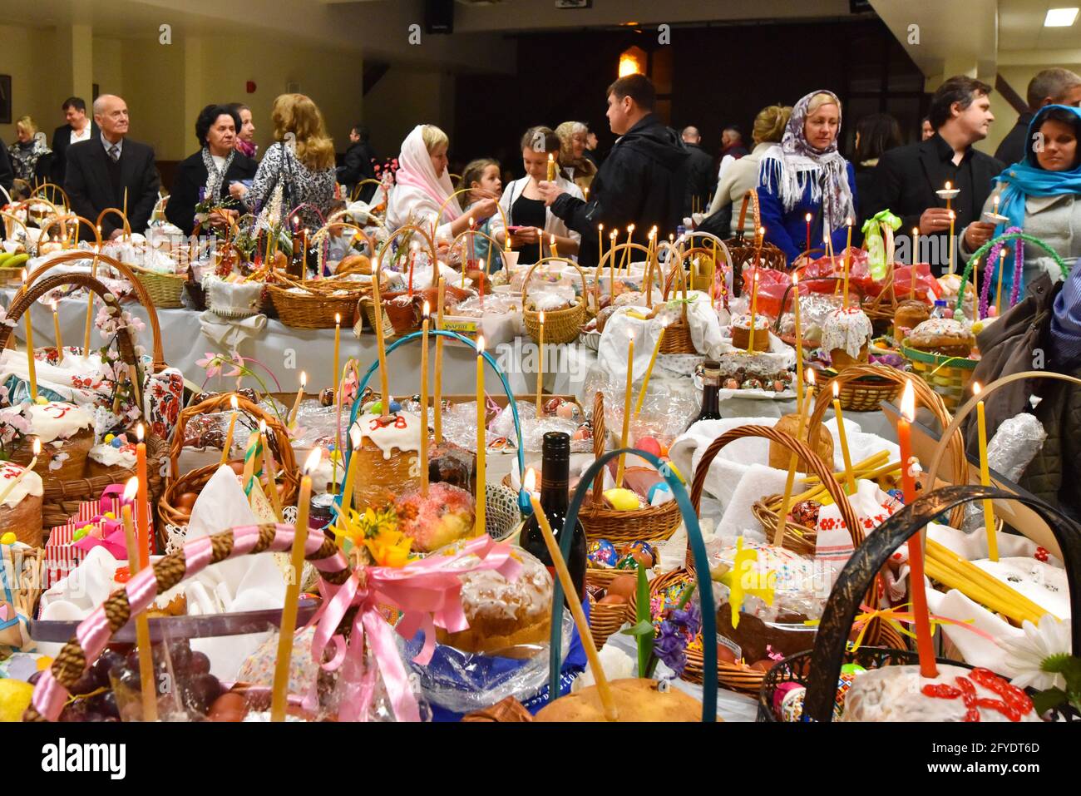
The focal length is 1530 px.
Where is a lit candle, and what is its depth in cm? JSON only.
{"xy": [915, 537], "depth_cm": 135.6}
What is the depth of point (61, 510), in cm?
209.4
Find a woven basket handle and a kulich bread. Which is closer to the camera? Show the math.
Woven basket handle: at (165, 582), depth ≈ 118.6 cm
Kulich bread: at (627, 703), depth ≈ 140.0 cm
Depths: 118.6 < 140.0
Closer: woven basket handle
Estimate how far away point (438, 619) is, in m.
1.45
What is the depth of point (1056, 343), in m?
2.62
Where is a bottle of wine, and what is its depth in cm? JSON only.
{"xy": [555, 510], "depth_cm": 182.8}
